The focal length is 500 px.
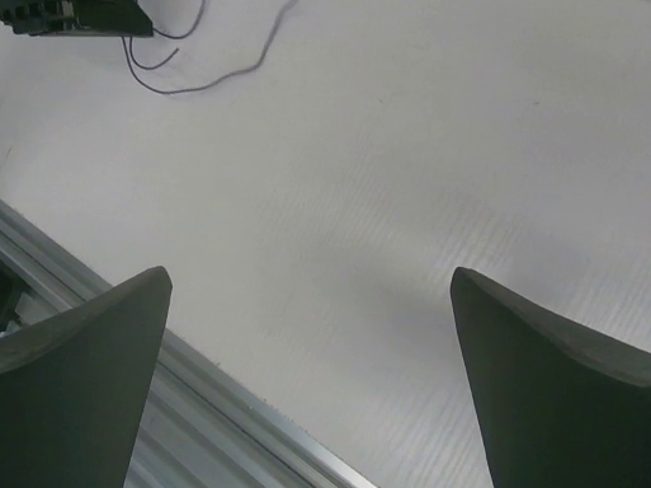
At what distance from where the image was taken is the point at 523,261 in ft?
0.975

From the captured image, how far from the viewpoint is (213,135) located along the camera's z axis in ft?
1.271

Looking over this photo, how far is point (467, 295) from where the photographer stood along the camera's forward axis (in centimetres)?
13.9

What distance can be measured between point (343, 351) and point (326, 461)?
74 mm

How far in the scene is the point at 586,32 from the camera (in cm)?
29.5

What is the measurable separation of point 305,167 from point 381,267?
91 millimetres

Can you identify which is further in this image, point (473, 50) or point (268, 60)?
point (268, 60)

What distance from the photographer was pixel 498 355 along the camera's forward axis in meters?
0.116

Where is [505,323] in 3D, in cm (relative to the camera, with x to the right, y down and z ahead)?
(4.0, 1.7, 11.1)

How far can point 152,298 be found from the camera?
0.136 meters

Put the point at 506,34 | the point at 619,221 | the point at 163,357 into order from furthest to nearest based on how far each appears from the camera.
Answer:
the point at 163,357, the point at 506,34, the point at 619,221

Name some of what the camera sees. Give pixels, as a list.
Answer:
- cable (227, 78)

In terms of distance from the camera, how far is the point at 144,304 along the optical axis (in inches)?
5.04

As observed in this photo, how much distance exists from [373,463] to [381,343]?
76mm

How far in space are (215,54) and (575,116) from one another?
0.885 ft

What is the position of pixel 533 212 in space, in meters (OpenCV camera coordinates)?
(0.124, -0.019, 0.297)

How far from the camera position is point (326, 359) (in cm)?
33.8

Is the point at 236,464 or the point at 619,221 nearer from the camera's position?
the point at 619,221
